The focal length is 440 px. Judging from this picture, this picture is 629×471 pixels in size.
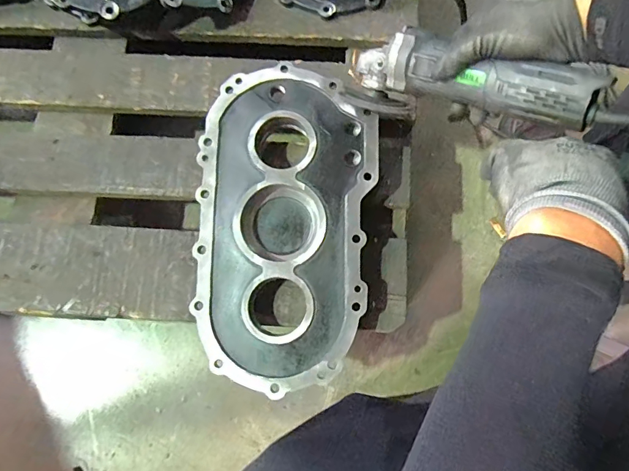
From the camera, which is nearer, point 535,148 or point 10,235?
point 535,148

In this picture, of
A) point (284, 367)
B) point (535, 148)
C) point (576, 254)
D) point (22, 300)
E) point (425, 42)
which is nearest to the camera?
point (576, 254)

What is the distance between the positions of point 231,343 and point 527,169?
401 mm

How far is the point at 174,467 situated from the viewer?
691mm

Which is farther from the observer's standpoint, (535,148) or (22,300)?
(22,300)

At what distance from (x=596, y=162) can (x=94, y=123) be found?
0.658 m

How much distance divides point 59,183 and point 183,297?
0.236 metres

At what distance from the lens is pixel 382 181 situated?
0.603 m

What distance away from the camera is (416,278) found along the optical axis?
2.338ft

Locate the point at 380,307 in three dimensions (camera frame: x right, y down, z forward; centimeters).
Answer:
(8.7, 9.5, 57.2)

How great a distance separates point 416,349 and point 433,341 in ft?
0.104

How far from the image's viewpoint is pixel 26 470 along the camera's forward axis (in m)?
0.701

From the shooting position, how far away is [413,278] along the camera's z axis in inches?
28.05

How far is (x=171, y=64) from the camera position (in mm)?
665

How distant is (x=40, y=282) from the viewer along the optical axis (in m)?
0.608

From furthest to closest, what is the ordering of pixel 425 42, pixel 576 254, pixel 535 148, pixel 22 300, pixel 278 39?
1. pixel 278 39
2. pixel 22 300
3. pixel 425 42
4. pixel 535 148
5. pixel 576 254

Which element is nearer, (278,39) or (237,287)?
(237,287)

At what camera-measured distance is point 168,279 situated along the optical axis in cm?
59.5

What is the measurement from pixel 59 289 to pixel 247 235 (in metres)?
0.256

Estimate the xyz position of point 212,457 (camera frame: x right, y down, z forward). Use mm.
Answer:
(-154, 341, 693)

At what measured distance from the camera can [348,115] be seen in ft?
1.900

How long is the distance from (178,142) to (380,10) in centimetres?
35.4

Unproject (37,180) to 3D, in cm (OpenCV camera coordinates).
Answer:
(-37.7, -7.6, 63.9)
